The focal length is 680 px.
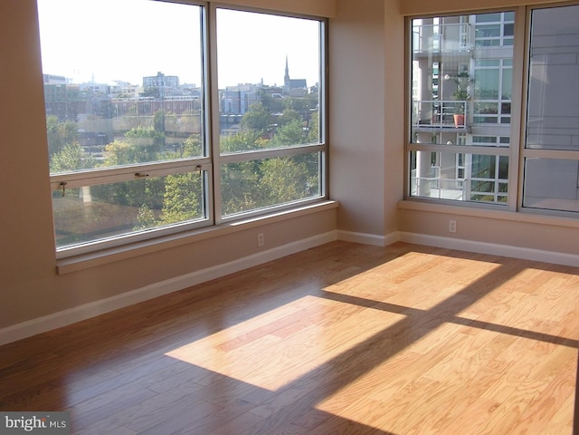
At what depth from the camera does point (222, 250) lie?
519 centimetres

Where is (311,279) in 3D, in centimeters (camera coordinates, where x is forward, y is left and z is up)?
(511, -17, -46)

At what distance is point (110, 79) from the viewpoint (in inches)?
172

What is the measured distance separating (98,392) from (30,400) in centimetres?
30

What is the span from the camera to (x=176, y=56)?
4.77 metres

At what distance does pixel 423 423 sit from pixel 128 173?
8.39 ft

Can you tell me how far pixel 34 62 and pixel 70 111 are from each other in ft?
1.32

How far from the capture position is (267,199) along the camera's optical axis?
5723mm

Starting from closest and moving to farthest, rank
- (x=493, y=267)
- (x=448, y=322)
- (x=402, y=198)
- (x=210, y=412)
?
(x=210, y=412) < (x=448, y=322) < (x=493, y=267) < (x=402, y=198)

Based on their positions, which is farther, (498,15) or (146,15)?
(498,15)

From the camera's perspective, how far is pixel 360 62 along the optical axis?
234 inches

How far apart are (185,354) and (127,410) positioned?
25.9 inches

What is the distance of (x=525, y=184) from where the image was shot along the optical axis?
5652 millimetres

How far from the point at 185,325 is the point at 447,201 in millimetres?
2924

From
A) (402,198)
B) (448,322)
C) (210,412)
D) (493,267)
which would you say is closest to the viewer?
(210,412)

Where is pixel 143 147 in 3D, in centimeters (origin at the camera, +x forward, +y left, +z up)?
(463, 99, 48)

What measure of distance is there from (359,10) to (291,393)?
376cm

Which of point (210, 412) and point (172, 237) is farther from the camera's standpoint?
point (172, 237)

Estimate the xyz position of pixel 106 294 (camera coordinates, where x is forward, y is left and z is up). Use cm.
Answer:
(438, 118, -49)

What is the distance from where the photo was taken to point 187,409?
3.08m

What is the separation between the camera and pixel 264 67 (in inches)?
217

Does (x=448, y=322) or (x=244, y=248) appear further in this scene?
(x=244, y=248)

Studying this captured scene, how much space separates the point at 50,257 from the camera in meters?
4.04
